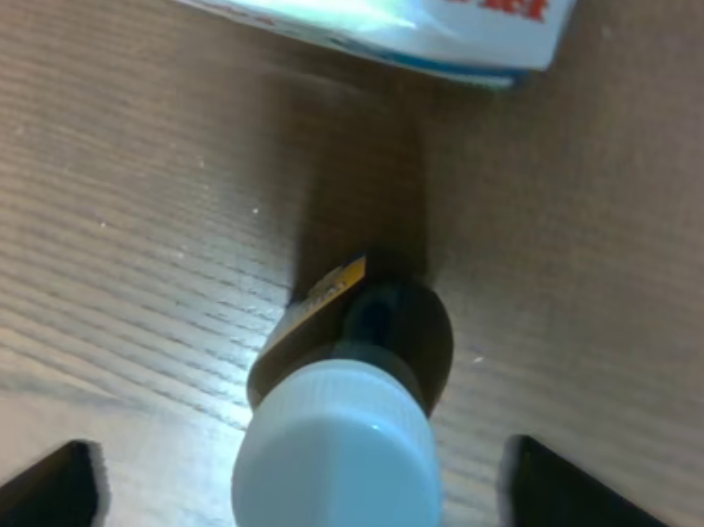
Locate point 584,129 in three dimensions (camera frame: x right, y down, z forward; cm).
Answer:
(7.0, -4.1, 17.7)

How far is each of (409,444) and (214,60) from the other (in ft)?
0.479

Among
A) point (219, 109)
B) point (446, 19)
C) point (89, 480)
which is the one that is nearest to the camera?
point (89, 480)

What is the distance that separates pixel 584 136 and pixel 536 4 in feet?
0.212

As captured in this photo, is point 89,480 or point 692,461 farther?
point 692,461

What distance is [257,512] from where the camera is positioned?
0.248ft

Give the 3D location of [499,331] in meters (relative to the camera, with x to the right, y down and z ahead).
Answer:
(0.048, 0.022, 0.187)

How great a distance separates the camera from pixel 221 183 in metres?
0.182

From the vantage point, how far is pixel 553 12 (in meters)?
0.124

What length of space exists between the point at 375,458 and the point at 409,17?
0.098 metres

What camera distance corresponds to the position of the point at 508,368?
18.9 centimetres

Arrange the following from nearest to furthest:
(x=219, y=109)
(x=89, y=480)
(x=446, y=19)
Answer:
(x=89, y=480), (x=446, y=19), (x=219, y=109)

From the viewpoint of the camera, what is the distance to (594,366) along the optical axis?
0.188 meters

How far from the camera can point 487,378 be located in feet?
0.622

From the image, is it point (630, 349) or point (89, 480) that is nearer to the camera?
point (89, 480)

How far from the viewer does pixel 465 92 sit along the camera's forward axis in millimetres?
177

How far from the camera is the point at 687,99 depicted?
176mm

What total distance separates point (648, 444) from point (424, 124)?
12.9 cm

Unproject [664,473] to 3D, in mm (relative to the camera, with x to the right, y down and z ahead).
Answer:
(103, 70, 193)

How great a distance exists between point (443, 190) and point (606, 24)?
6.7 centimetres

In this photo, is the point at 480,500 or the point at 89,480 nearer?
the point at 89,480

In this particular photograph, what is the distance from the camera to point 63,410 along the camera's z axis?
0.195 metres

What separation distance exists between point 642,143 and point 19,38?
20.5 cm
